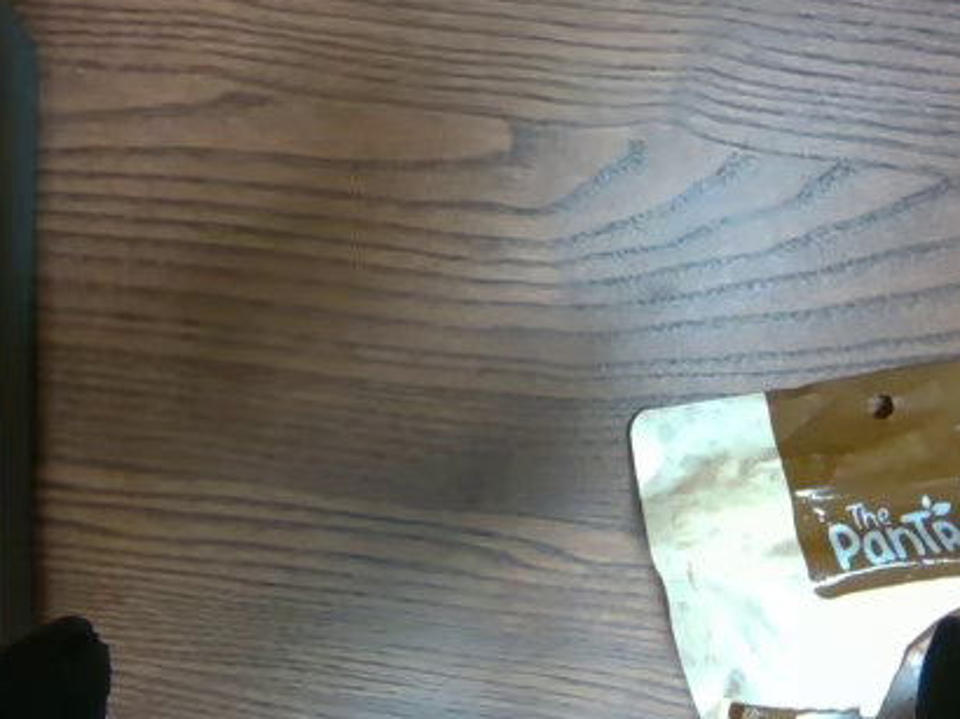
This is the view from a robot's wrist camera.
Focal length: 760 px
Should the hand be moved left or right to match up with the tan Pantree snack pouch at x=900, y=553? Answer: Pretty sure it's right.
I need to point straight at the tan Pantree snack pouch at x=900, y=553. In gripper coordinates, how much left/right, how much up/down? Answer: The gripper should go 133 mm to the right and 87 mm down.
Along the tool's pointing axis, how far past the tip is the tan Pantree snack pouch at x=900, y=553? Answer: Estimated 133 mm.
